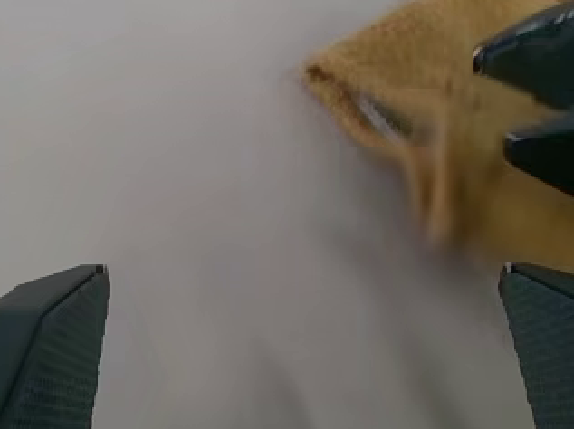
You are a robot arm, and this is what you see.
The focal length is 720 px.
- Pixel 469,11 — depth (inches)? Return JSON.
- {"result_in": 8.1}
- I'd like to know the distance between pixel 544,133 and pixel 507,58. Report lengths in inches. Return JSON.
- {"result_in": 1.3}
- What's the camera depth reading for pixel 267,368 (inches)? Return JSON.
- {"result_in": 5.2}
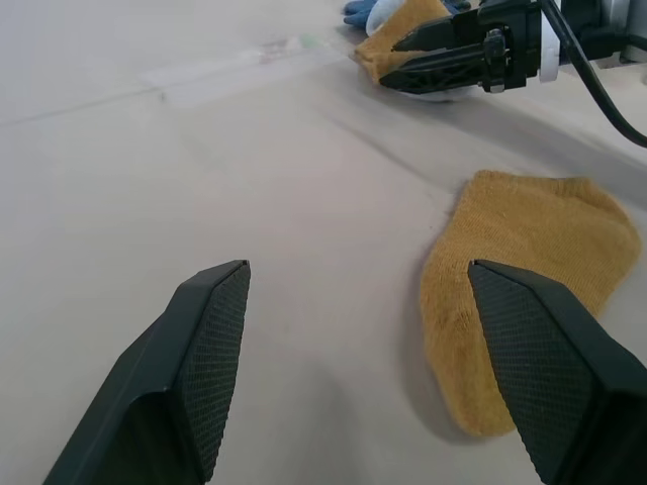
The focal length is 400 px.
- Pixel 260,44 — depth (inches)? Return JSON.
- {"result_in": 13.4}
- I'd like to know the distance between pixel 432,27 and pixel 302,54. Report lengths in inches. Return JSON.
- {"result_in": 4.3}
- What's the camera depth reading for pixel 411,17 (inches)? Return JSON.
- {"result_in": 12.4}
